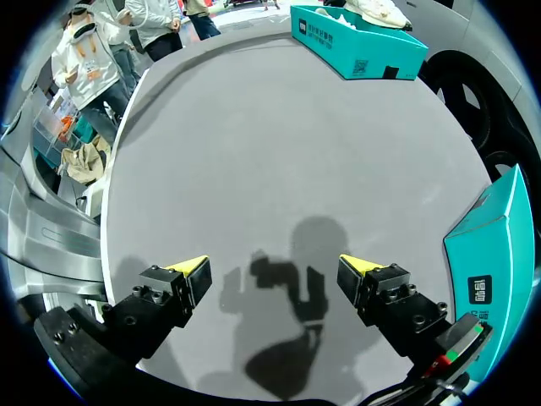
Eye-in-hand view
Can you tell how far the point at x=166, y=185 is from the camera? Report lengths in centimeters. ~27 cm
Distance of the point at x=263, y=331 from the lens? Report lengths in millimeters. ~182 mm
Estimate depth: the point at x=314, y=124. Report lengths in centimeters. ~29 cm
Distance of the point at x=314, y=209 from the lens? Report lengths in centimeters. ~24 cm
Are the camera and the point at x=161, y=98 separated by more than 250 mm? yes
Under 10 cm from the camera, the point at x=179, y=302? yes
